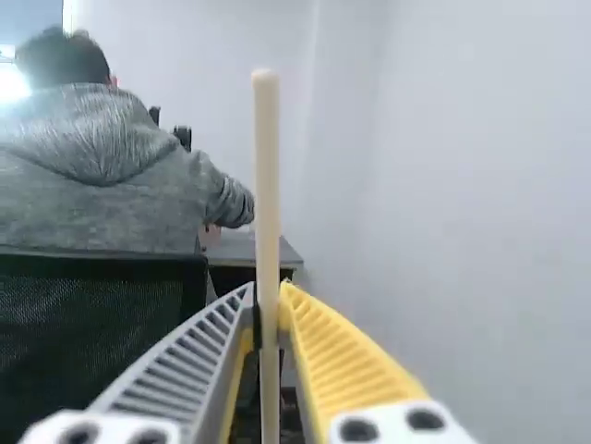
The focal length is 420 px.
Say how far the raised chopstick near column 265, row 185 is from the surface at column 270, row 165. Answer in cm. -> ~0.6 cm
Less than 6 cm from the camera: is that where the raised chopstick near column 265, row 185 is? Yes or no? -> no
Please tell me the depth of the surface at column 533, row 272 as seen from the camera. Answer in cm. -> ~80.1 cm
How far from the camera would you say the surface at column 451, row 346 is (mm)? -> ~1008 mm
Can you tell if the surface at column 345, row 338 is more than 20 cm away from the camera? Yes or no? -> no
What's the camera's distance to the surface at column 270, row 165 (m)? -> ~0.107 m
